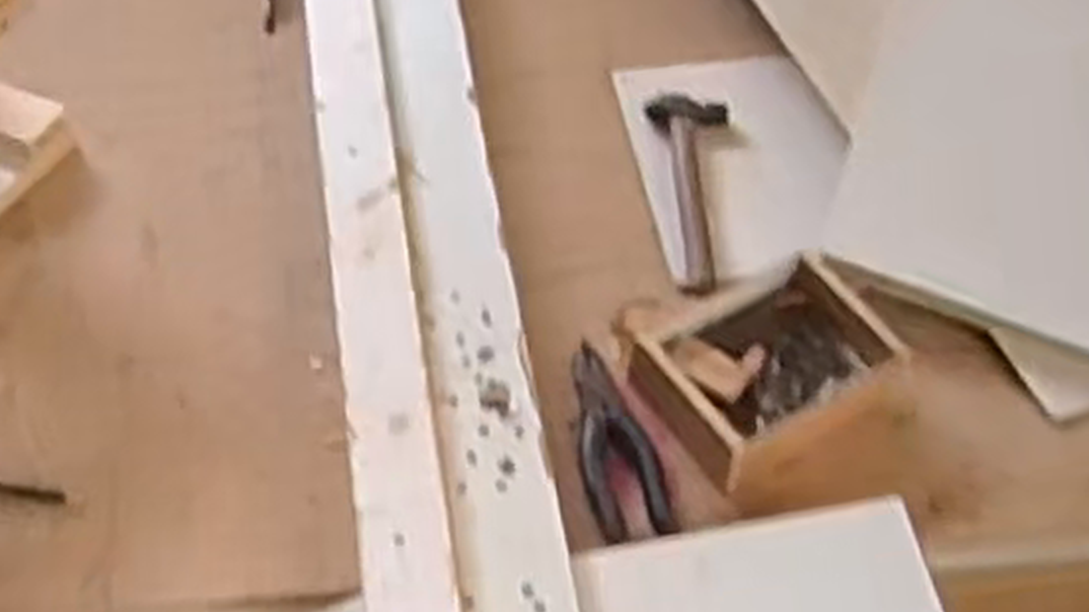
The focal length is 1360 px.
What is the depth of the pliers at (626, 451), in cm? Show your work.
Edges: (591, 345), (652, 534)
Physical span across the view: about 12.5 cm
Span in the image = sqrt((652 - 591)^2 + (534 - 345)^2) = 199 px
Depth = focal length * physical span / span in the image = 1360 * 12.5 / 199 = 85.4 cm
